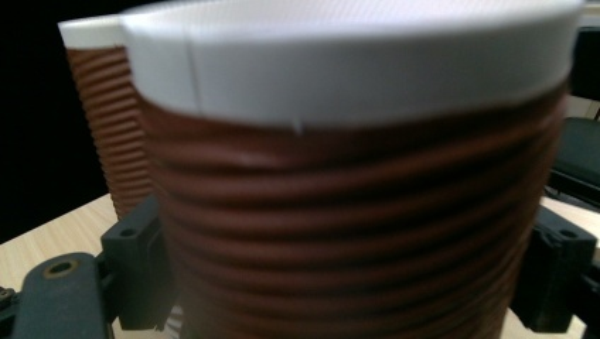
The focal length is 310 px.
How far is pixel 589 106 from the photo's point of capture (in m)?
1.088

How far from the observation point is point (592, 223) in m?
0.340

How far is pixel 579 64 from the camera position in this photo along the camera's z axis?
2.339 ft

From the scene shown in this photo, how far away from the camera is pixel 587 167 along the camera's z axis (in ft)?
2.568

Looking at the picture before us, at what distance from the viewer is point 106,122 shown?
11.8cm

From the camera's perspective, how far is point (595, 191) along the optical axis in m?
0.711

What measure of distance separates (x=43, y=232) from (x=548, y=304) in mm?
523

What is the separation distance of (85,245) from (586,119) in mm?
1390

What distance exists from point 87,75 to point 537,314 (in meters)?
0.155

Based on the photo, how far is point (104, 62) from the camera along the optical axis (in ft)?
0.355

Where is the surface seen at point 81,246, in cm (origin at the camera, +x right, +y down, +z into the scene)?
(-26.9, 9.4, 37.7)

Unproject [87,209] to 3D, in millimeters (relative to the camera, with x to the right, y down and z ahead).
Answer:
(-308, 57, 443)

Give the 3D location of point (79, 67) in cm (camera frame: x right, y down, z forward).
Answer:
(-8.1, -3.8, 11.2)

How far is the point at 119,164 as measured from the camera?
0.124 meters

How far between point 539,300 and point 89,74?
152 mm

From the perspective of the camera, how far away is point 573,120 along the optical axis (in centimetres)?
100.4
